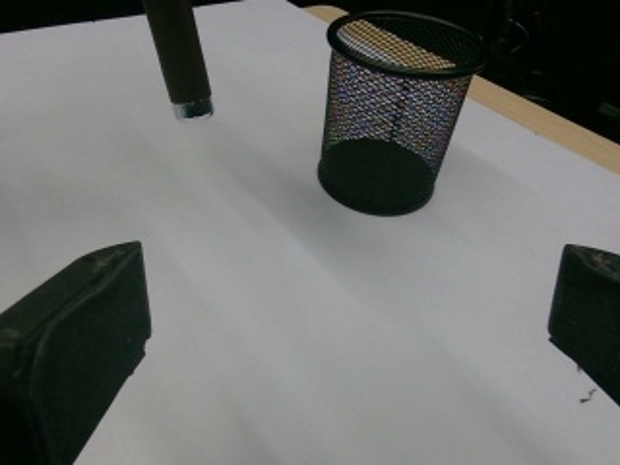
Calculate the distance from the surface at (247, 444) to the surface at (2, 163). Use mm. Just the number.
247
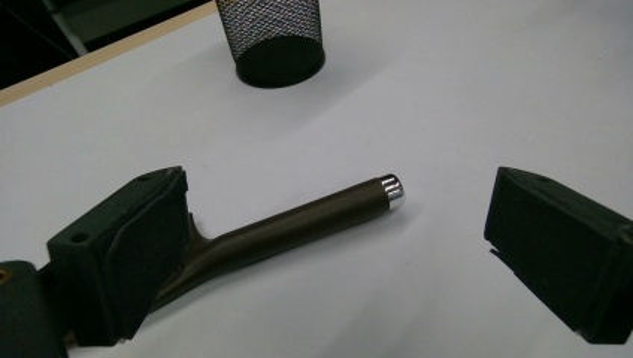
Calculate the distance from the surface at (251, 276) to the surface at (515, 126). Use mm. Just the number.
190
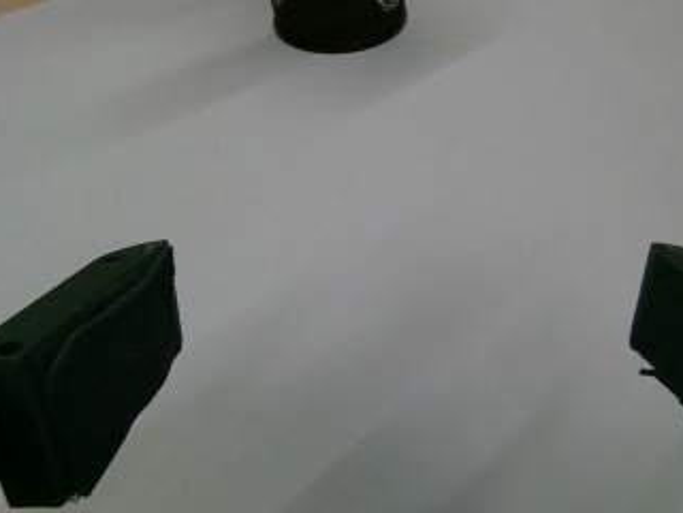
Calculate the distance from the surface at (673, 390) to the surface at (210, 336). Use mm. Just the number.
125
